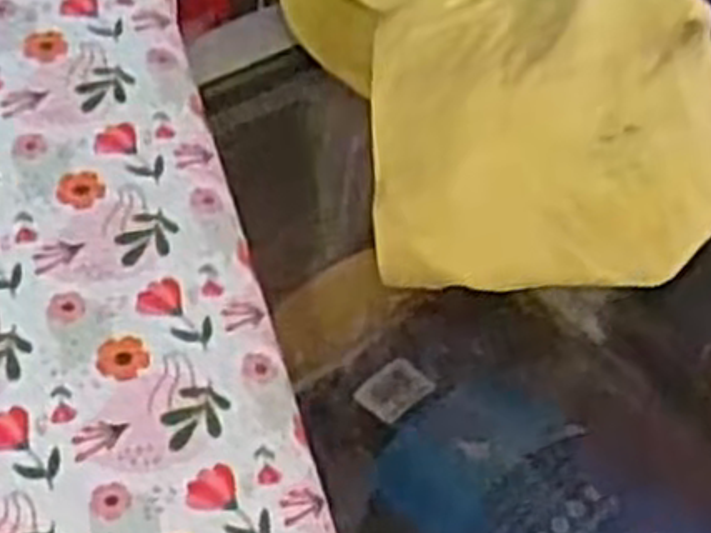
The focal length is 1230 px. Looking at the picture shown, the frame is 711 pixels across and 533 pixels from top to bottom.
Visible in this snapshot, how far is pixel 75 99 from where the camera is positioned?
0.37 metres

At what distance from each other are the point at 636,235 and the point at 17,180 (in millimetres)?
202

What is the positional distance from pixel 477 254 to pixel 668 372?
22.2 centimetres

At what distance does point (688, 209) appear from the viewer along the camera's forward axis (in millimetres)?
419

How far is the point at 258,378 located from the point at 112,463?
4.5cm

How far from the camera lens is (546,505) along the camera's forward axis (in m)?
0.51

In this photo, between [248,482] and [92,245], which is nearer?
[248,482]

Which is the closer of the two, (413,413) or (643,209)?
(643,209)

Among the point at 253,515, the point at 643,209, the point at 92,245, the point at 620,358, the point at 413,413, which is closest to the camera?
the point at 253,515

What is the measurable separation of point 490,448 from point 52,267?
10.04 inches

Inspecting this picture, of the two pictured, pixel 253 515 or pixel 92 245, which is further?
pixel 92 245

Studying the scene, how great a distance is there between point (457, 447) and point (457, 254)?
14.9cm

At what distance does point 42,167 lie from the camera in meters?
0.35

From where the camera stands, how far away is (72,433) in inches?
11.92

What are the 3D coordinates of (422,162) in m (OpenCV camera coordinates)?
(0.022, -0.035, 0.416)

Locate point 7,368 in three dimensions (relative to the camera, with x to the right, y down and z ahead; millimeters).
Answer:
(-89, 26, 313)

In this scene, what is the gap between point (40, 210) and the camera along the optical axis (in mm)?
343

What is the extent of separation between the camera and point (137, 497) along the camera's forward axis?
0.29m

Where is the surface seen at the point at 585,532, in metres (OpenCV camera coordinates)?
(0.096, 0.111, 0.504)

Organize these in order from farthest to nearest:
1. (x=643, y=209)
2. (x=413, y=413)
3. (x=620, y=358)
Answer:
(x=620, y=358), (x=413, y=413), (x=643, y=209)

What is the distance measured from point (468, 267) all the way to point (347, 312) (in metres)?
0.21

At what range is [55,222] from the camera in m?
0.34

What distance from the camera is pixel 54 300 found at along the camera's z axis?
1.069ft
